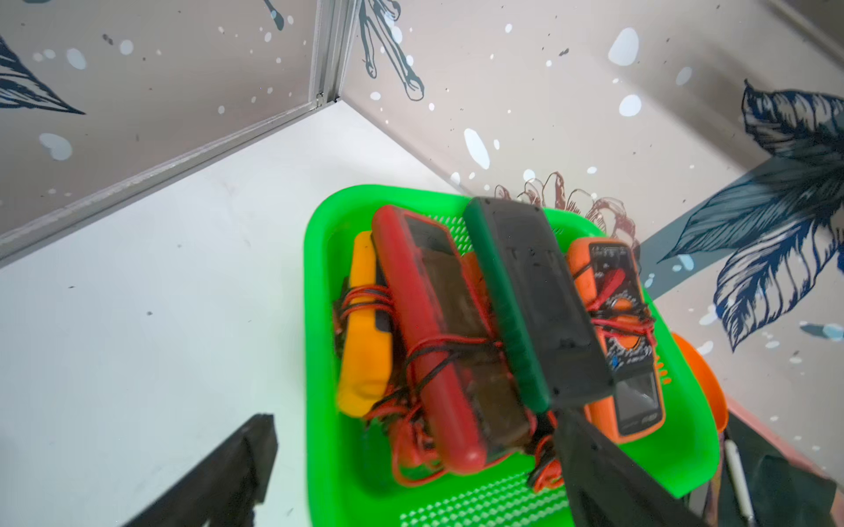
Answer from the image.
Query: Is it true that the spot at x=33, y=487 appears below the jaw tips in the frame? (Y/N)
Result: Y
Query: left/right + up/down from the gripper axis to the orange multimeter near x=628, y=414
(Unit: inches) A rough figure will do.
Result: Right 7 in and down 6 in
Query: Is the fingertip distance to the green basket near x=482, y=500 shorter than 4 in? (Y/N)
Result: N
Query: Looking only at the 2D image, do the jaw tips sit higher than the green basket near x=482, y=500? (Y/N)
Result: Y
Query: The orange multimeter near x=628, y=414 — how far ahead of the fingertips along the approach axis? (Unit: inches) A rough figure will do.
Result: Approximately 4 in
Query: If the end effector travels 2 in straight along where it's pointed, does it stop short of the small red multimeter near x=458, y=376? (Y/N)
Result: Y
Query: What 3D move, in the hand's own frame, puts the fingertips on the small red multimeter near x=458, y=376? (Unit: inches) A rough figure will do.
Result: Right 1 in, down 2 in and forward 3 in
